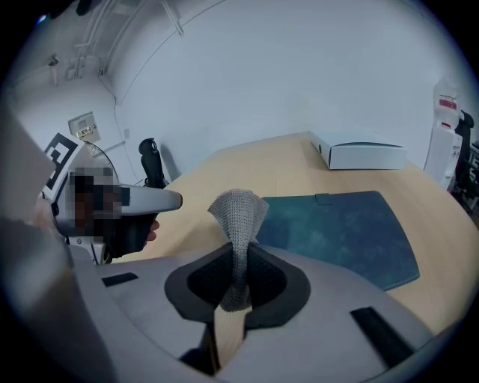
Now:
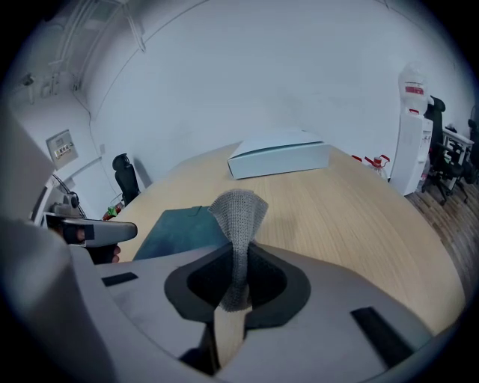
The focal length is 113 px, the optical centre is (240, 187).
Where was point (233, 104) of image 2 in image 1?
[282, 95]
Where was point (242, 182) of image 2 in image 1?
[341, 174]
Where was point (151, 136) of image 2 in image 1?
[184, 122]
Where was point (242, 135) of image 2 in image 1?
[287, 128]
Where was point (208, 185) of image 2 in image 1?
[295, 173]
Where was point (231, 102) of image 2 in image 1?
[280, 93]
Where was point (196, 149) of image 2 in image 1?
[234, 138]
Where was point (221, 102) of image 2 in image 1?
[269, 92]
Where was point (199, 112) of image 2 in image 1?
[243, 100]
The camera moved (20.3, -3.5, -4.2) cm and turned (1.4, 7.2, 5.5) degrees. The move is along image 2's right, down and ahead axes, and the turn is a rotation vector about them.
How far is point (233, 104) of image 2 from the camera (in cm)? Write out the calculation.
Match in image 1: (282, 95)
Lens distortion: too large to triangulate
Estimated depth ~ 74.4 cm
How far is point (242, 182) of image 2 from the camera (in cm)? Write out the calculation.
Match in image 1: (341, 174)
Lens distortion: too large to triangulate
Estimated depth ~ 28.6 cm
